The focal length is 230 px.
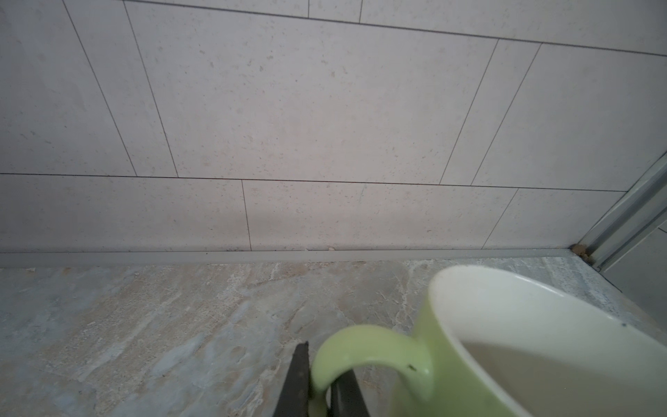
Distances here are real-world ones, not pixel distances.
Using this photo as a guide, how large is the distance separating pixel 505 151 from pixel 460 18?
13.9 cm

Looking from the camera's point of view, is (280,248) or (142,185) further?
(280,248)

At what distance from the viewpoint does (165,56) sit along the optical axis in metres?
0.175

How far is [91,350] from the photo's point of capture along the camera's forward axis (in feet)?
0.609

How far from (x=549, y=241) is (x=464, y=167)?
0.633 feet

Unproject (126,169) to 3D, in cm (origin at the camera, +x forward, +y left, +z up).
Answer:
(21.7, 18.3, 4.5)

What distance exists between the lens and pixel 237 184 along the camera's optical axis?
241 mm

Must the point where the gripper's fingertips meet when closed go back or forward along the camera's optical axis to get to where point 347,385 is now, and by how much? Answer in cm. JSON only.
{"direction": "back", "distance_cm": 2.5}

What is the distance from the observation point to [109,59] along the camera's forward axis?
17.1cm

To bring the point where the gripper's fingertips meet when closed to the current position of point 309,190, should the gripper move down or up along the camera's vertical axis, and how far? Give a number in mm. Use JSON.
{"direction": "up", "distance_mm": 81}

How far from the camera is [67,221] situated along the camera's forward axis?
0.233 metres

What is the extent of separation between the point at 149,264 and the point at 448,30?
1.175ft

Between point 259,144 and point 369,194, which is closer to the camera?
point 259,144

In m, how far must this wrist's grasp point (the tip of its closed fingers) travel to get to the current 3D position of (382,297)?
0.160

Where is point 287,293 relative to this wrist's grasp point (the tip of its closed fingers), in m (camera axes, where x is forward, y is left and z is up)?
(0.143, 0.037, -0.018)

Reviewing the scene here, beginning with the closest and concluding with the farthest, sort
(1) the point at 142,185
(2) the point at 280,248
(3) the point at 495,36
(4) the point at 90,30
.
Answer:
(4) the point at 90,30 → (3) the point at 495,36 → (1) the point at 142,185 → (2) the point at 280,248

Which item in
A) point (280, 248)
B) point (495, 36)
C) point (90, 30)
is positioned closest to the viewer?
point (90, 30)

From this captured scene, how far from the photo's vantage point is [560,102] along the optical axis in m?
0.232

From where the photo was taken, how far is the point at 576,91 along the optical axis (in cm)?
22.8

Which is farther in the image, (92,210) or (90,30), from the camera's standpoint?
(92,210)

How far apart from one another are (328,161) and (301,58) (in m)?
0.087

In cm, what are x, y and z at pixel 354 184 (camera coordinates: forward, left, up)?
(26.2, -3.5, 3.8)

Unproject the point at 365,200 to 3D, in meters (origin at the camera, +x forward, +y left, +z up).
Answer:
(0.276, -0.049, 0.022)

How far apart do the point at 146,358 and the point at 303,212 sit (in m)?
0.183

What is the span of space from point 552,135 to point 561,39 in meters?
0.088

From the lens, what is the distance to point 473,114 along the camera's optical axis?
232 millimetres

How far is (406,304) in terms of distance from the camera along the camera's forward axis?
9.36 inches
